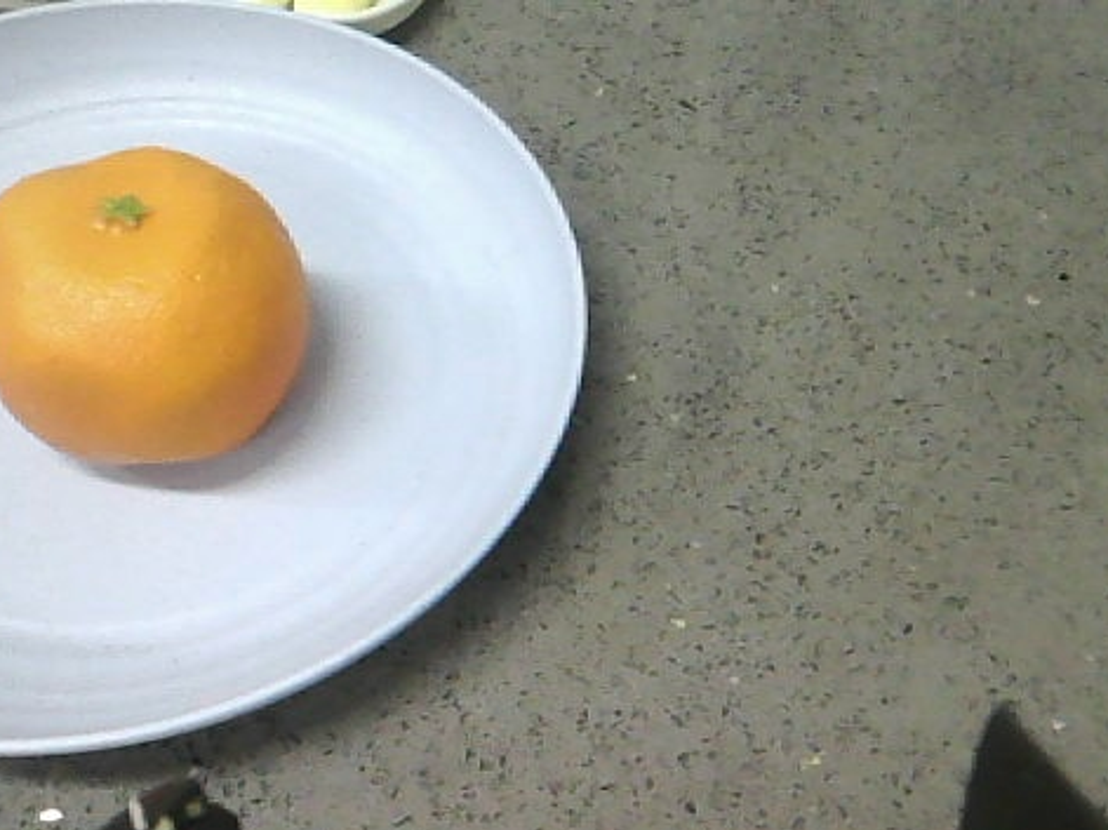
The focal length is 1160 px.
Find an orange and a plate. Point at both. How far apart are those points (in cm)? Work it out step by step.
Orange: at (135, 280), depth ≈ 23.7 cm
Plate: at (29, 600), depth ≈ 26.3 cm
Gap across the image ≈ 7.4 cm
Depth gap = 26.3 - 23.7 = 2.6 cm
Straight-line distance = sqrt(gap across the image^2 + depth gap^2) = sqrt(7.4^2 + 2.6^2) = 7.8 cm
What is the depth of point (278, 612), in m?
0.26
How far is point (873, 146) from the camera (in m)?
0.36
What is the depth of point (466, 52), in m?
0.37
